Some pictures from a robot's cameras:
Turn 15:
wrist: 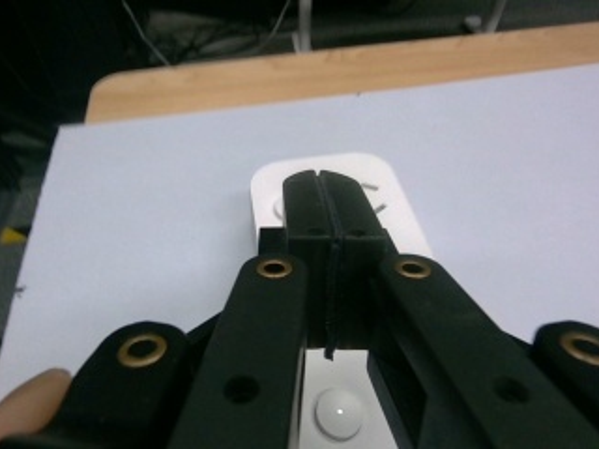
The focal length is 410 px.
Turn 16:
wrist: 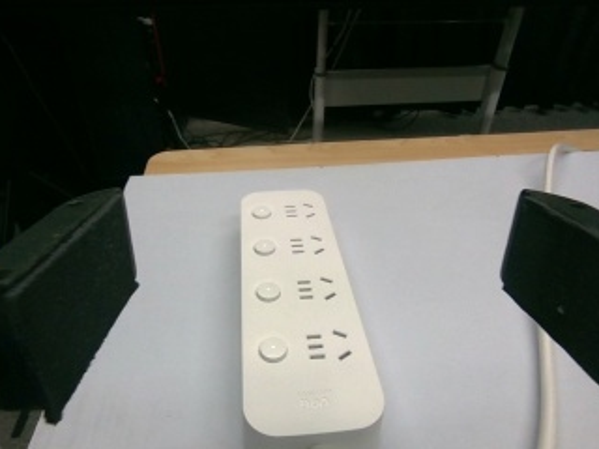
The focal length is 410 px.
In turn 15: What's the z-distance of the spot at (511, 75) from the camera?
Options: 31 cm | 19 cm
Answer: 31 cm
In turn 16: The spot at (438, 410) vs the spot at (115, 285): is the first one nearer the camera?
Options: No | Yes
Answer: No
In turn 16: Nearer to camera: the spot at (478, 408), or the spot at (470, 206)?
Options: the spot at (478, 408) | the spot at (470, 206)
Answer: the spot at (478, 408)
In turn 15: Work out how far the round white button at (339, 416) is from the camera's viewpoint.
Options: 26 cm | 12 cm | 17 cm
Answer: 12 cm
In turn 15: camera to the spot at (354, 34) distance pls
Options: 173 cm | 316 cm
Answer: 173 cm
